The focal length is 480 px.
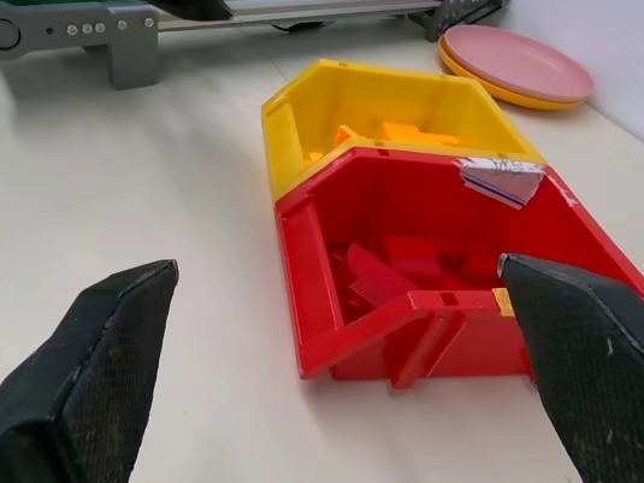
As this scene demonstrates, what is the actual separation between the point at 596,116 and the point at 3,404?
707 millimetres

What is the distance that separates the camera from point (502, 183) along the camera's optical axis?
0.30 meters

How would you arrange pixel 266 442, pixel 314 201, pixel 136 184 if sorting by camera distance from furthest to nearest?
pixel 136 184 → pixel 314 201 → pixel 266 442

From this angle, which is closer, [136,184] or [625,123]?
[136,184]

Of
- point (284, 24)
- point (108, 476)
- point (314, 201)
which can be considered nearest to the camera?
point (108, 476)

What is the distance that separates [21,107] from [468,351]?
365mm

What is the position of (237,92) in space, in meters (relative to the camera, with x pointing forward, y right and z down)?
(0.444, -0.080, -0.142)

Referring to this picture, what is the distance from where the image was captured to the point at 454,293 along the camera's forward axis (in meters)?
0.20

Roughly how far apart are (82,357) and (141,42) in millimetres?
392

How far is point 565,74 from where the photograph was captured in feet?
2.08

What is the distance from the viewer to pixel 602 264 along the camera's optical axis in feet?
0.89

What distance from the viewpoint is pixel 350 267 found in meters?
0.24

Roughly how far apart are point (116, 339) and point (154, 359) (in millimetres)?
18

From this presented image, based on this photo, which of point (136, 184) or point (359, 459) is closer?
point (359, 459)

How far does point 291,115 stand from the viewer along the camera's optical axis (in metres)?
0.35

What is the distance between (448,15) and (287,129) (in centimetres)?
45.1

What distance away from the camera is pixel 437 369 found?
0.26 meters

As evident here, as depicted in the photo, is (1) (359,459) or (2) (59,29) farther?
(2) (59,29)

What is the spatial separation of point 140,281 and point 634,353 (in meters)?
0.08

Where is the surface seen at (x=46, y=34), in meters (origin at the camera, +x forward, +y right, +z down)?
(0.332, -0.204, -0.153)

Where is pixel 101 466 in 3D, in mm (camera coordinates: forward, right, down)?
(64, -31, 31)

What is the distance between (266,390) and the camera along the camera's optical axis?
0.799 feet

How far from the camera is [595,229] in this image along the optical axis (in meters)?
0.28
